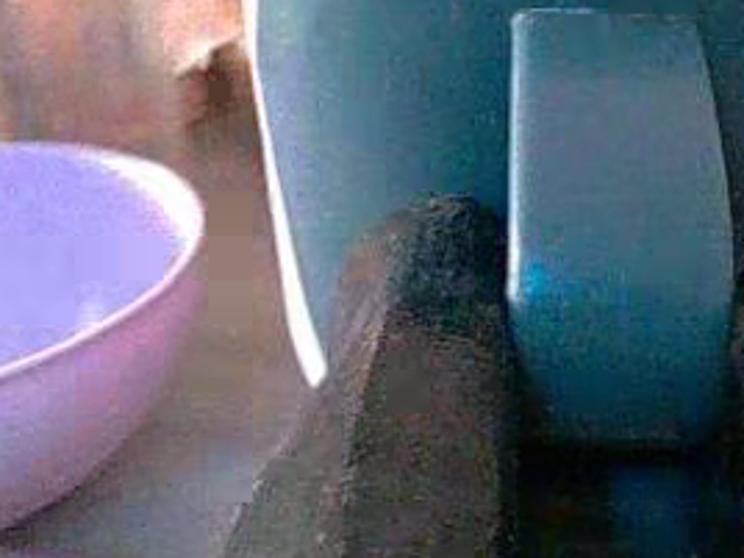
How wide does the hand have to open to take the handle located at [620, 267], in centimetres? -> ~1.4 centimetres
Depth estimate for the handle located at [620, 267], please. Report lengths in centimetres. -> ~7.1 centimetres
